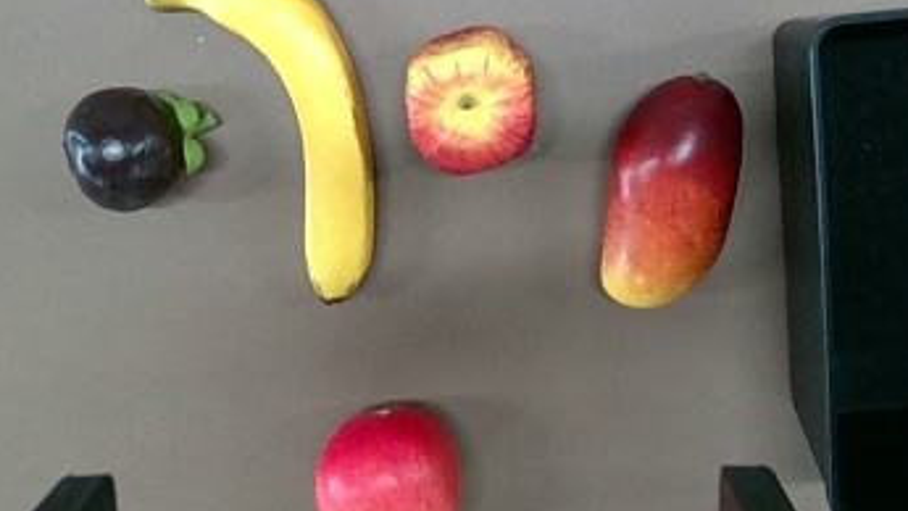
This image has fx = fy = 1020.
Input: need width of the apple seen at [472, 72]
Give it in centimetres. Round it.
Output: 6 centimetres
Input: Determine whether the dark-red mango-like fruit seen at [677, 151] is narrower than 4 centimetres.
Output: no
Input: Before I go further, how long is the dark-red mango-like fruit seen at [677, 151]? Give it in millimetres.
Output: 114 millimetres
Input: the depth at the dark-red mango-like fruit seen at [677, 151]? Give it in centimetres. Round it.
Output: 49 centimetres
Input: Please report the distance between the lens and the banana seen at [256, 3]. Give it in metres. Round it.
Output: 0.50 metres
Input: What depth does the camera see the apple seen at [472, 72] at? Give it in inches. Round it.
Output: 19 inches
